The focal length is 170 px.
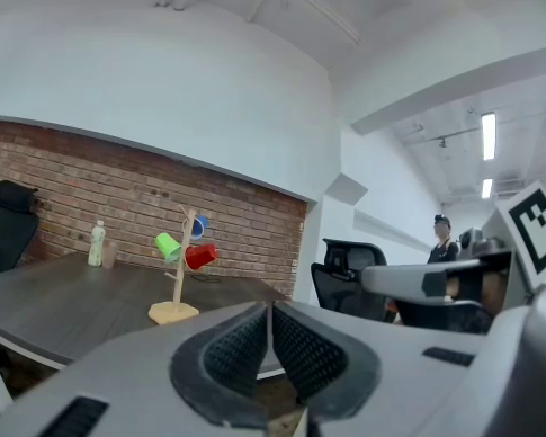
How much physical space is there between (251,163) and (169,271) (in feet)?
2.77

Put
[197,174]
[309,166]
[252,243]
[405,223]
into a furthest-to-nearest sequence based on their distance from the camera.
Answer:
[405,223]
[309,166]
[252,243]
[197,174]

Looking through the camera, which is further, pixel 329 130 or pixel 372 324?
pixel 329 130

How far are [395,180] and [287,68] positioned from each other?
2044 millimetres

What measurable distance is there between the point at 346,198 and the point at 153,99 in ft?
5.22

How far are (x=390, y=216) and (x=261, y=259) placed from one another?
5.784ft

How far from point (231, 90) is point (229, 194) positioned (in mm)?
748

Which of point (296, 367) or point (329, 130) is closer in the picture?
point (296, 367)

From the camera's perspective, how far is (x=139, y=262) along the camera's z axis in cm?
81.8

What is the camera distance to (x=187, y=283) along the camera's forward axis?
780 mm

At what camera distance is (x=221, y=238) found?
1.08m

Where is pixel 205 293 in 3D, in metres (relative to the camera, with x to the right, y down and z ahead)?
(-0.307, 0.346, 0.707)

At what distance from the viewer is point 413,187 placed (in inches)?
101.24

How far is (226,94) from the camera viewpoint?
3.225 ft

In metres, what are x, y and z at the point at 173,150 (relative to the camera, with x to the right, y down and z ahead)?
(-0.556, -0.384, 0.826)

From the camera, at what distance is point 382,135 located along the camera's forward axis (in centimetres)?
207.1

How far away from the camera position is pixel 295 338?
81mm

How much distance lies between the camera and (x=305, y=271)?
128.9 centimetres

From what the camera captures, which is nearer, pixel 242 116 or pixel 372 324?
pixel 372 324

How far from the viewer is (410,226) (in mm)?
2335

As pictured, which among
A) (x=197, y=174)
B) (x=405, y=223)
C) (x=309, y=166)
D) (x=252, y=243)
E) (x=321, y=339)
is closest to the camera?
(x=321, y=339)

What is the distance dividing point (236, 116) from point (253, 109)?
156 millimetres

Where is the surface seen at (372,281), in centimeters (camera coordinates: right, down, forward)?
(8.0, 5.0, 12.2)
